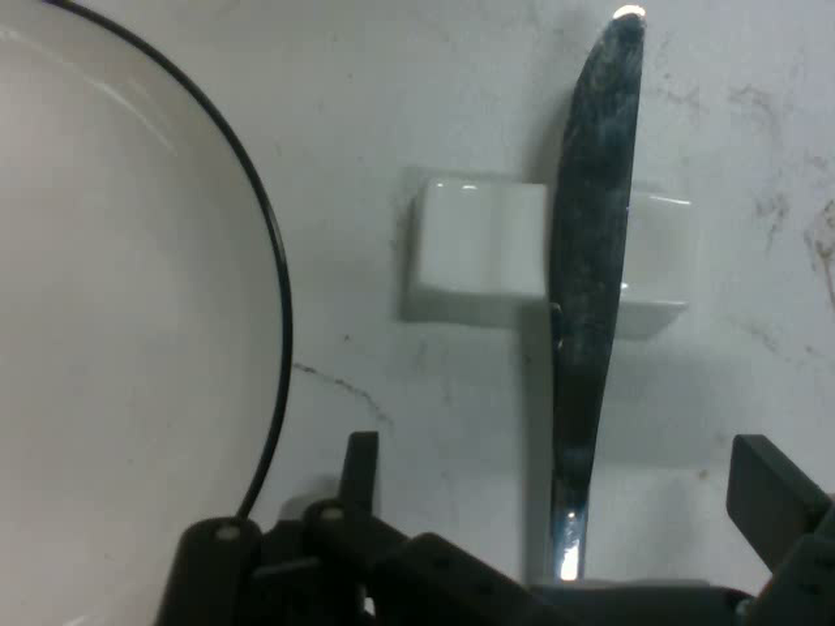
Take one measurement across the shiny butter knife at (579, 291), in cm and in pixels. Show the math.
Real size ≈ 1.7 cm
Edge pixels: (549, 289), (620, 295)
Apparent size = √((620 − 549)² + (295 − 289)²) = 71 px
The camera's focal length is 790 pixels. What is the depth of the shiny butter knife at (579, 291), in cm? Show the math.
Depth = focal length × real size / apparent size = 790 × 1.7 / 71 = 18.9 cm
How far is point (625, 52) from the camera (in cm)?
19.4
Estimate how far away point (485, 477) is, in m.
0.208
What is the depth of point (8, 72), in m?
0.209
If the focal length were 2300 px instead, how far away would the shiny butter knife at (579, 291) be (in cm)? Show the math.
Depth = focal length × real size / apparent size = 2300 × 1.7 / 71 = 55.1 cm
